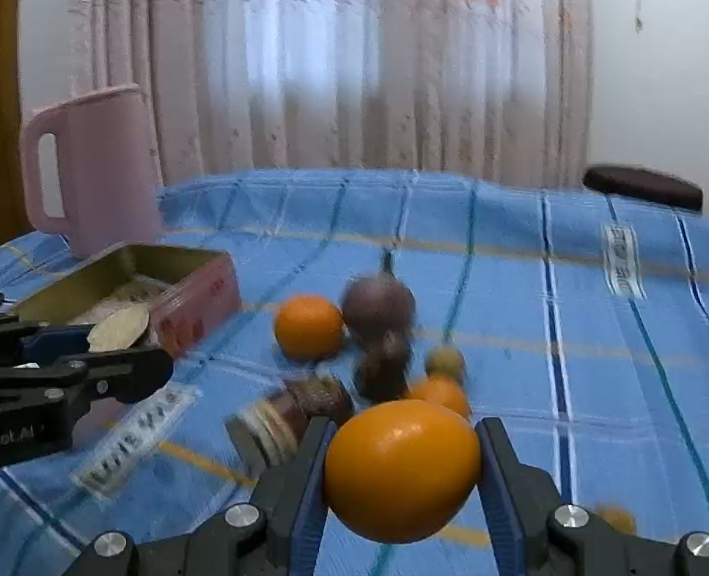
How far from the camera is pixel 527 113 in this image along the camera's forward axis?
75.65 inches

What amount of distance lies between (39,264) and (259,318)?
0.402 m

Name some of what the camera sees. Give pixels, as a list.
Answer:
- box (177, 286)

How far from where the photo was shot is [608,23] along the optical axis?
6.272 feet

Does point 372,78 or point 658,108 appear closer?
point 372,78

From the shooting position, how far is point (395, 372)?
0.801ft

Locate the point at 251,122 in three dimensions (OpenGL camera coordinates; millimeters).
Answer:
(-304, 477, -1214)

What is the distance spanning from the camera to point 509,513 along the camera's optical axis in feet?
0.233

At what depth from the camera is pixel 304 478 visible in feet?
0.285

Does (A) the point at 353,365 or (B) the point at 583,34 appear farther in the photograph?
(B) the point at 583,34

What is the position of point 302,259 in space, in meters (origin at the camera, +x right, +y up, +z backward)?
(-0.053, 0.029, -0.455)

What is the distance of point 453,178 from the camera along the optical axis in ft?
1.625

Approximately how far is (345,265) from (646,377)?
11.24 inches

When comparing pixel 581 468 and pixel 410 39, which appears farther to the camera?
pixel 410 39

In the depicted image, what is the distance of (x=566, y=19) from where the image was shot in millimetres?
1866

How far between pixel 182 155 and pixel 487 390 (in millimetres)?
1115

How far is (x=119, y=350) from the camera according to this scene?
0.166 metres

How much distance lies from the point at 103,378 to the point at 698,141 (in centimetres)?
262.1
